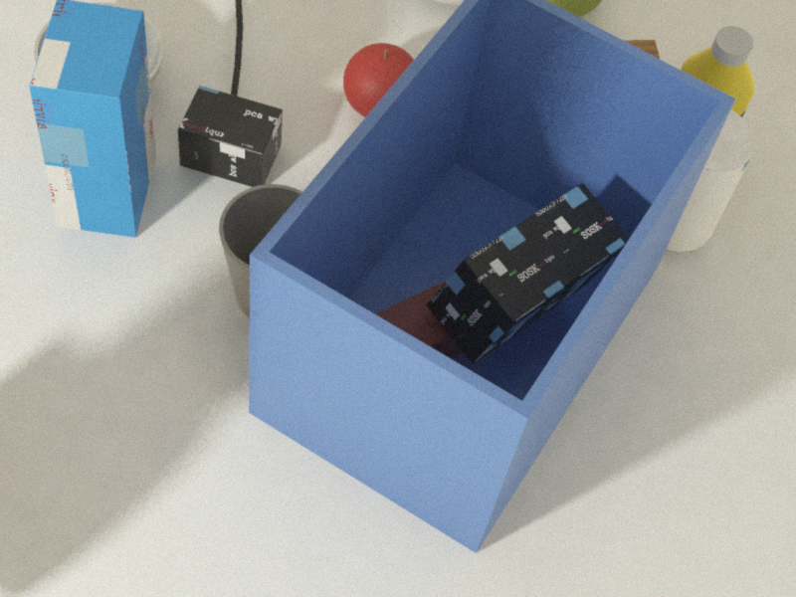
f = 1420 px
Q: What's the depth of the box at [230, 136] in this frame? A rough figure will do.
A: 114 cm or so.
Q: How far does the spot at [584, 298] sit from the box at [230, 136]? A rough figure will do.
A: That's roughly 31 cm.
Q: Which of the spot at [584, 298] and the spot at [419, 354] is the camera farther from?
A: The spot at [584, 298] is more distant.
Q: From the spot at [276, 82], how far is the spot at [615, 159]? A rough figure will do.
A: I'd say 32 cm.
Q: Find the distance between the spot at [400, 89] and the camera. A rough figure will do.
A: Close to 96 cm.
